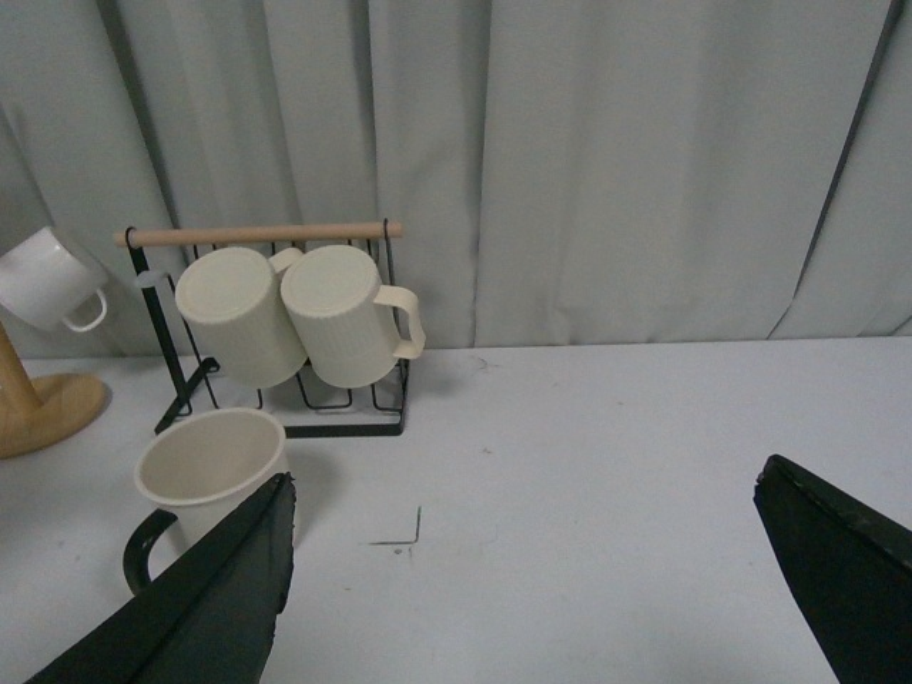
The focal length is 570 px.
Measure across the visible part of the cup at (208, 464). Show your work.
Physical size ≈ 9.2 cm
Opposite edges: (155, 505), (272, 416)
Size in the image = sqrt((272 - 155)^2 + (505 - 416)^2) = 147 px
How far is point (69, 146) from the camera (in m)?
0.488
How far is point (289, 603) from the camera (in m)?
0.371
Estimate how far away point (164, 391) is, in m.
0.585
